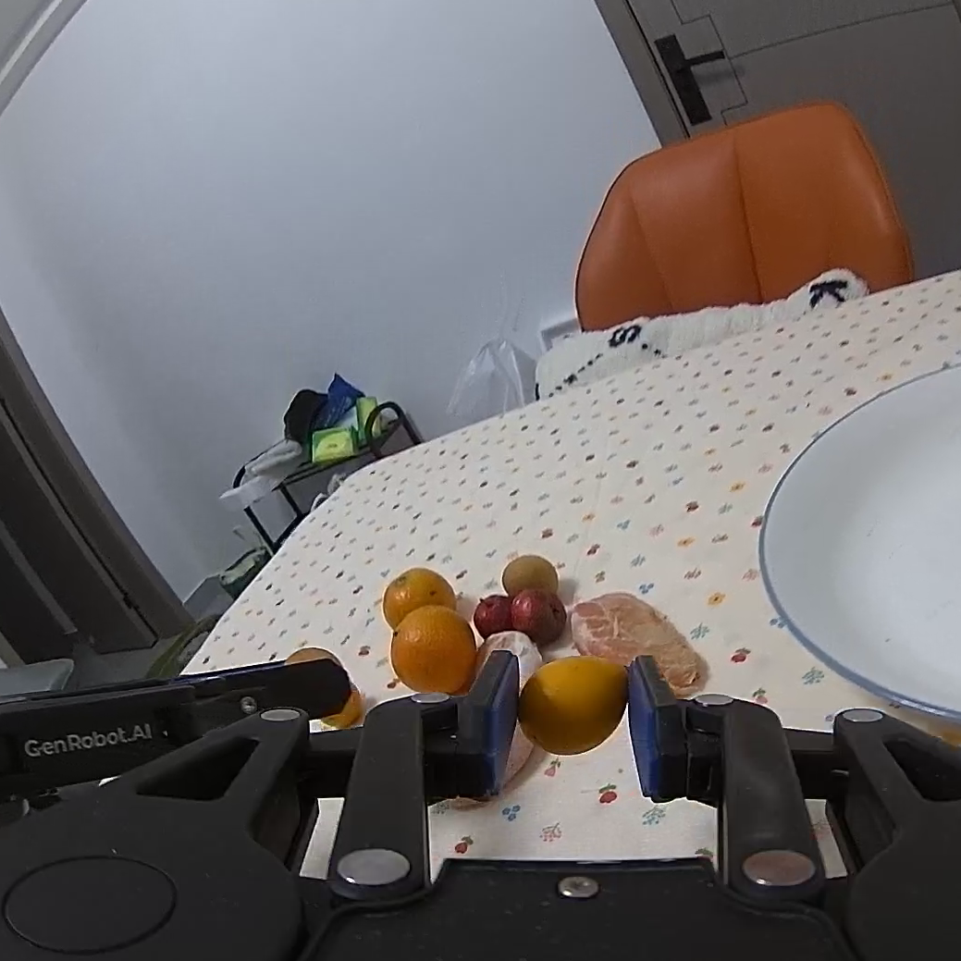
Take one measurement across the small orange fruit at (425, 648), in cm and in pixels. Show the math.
Actual size ≈ 3.9 cm
Edge pixels: (390, 647), (476, 650)
Apparent size = √((476 − 390)² + (650 − 647)²) = 86 px
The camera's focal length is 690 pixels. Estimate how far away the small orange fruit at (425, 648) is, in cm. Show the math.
Distance = focal length × actual size ÷ apparent size = 690 × 3.9 ÷ 86 = 31.3 cm
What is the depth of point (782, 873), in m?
0.055
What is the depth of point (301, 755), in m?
0.083
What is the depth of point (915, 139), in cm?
137.9
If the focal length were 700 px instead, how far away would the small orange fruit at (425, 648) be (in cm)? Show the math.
Distance = focal length × actual size ÷ apparent size = 700 × 3.9 ÷ 86 = 31.7 cm
